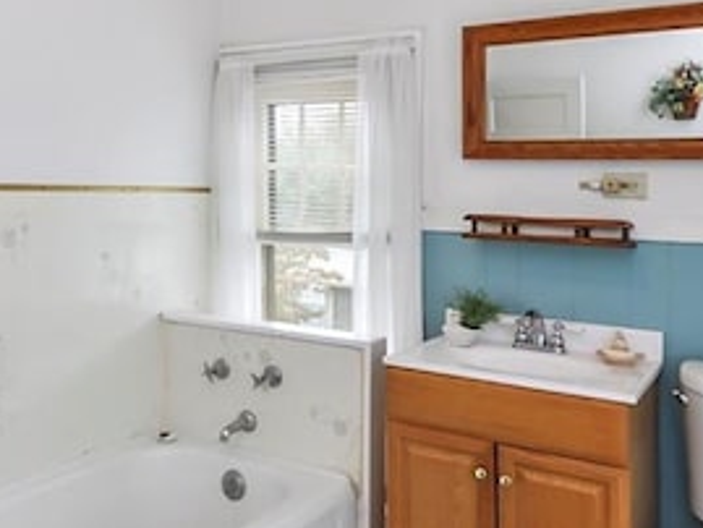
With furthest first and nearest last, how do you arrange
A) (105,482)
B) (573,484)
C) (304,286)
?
1. (304,286)
2. (105,482)
3. (573,484)

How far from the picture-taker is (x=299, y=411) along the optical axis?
2723 mm

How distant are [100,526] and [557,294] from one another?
65.5 inches

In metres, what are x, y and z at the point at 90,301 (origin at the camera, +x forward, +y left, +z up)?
(2.67, 0.88, -0.13)

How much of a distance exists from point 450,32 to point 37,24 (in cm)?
137

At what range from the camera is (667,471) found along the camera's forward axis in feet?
8.52

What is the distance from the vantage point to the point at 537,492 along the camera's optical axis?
2269 millimetres

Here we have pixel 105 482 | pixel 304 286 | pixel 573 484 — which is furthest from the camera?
pixel 304 286

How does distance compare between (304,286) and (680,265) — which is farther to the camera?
(304,286)

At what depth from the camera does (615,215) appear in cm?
263

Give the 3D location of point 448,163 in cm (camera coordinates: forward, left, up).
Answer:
(288, -32, 35)

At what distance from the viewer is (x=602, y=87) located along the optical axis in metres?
2.61

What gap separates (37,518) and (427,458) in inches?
46.3

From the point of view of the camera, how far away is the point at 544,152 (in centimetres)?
268

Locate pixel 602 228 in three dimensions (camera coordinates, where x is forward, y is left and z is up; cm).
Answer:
(261, -75, 11)

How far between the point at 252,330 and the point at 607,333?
114cm

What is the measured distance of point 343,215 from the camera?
309 centimetres

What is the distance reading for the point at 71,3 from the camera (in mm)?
2561

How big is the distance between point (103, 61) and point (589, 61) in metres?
1.58

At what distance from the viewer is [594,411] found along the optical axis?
2195mm

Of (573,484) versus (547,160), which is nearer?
(573,484)

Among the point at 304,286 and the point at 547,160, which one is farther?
the point at 304,286

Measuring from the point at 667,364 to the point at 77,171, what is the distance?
1.94 m
